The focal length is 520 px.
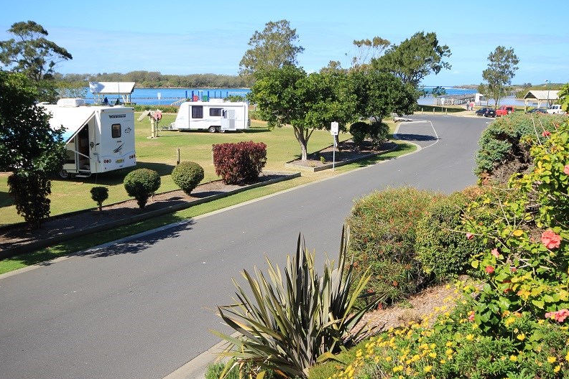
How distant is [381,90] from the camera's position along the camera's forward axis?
1244 inches

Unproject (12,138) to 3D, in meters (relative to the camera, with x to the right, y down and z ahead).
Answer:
(-5.75, -1.07, 11.04)

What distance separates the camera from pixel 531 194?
5618 millimetres

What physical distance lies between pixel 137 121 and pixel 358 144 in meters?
25.8

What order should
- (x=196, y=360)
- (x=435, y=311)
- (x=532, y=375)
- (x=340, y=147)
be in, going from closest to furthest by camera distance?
(x=532, y=375) < (x=435, y=311) < (x=196, y=360) < (x=340, y=147)

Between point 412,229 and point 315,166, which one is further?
point 315,166

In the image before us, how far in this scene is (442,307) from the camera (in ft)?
19.4

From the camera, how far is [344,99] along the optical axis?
25.0 m

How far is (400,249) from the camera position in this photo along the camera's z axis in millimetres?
7407

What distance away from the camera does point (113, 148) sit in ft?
69.4

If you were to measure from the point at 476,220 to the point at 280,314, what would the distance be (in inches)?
111

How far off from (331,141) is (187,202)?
20.3 m

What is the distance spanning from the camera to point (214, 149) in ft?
64.1

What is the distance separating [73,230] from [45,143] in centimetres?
267

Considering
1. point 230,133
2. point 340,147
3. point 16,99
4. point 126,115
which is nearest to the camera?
point 16,99

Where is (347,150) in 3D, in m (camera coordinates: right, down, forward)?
(3.67, -2.29, 30.59)

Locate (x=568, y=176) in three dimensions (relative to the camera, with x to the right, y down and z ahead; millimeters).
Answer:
(2209, -98, 4082)

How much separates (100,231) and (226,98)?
155ft

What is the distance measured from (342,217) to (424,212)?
7.31 m

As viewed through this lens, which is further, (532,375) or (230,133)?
(230,133)

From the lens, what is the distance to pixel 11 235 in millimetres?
12489

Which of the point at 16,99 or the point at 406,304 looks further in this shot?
the point at 16,99
